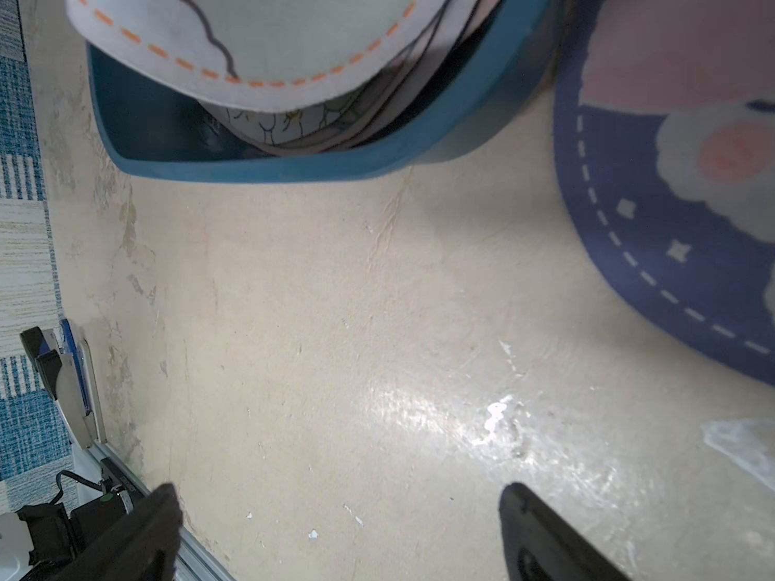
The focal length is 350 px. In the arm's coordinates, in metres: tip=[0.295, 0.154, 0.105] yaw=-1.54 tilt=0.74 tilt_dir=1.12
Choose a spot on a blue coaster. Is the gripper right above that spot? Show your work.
Blue coaster: at (712, 242)
Where the gripper would land: (467, 400)
Gap right in the picture ~ 0.074 m
Gap up in the picture ~ 0.069 m
Picture right, in the arm's axes = (cos(yaw), sin(yaw)) = (cos(-1.54), sin(-1.54)) = (0.031, -1.000)
Picture up, in the arm's axes = (-sin(yaw), cos(yaw)) = (1.000, 0.031)
Move = gap right * picture right + gap up * picture up = 0.074 * (0.031, -1.000) + 0.069 * (1.000, 0.031) = (0.071, -0.072) m
Target = tip + move = (0.295, 0.154) + (0.071, -0.072) = (0.366, 0.082) m
Length of the move = sqrt(0.071**2 + (-0.072)**2) = 0.101 m
Lined up (within 0.02 m)? 0.101 >= 0.02, so no
